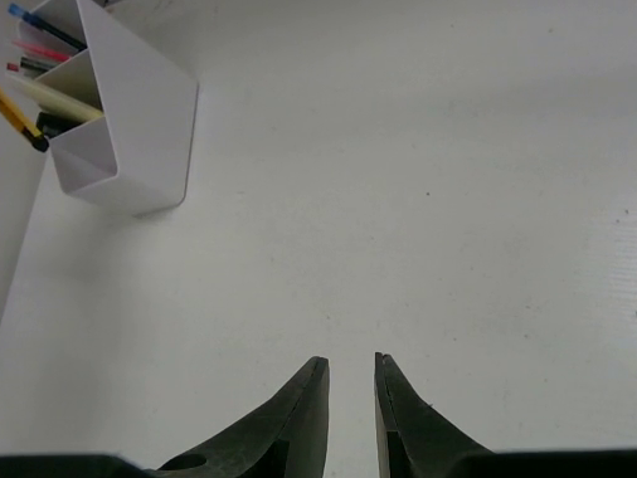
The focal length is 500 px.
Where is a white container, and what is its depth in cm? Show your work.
Location: (124, 162)
Opposite edges: (114, 20), (121, 212)
Size in pixels = √((121 - 114)² + (212 - 20)²) = 192 px
Physical size ≈ 17.0 cm
Distance = focal length × physical size / size in pixels = 500 × 17.0 / 192 = 44.3 cm
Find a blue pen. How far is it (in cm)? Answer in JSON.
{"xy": [27, 14], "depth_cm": 43.6}
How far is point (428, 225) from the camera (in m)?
0.344
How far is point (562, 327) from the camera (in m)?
0.286
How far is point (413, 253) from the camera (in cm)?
34.6
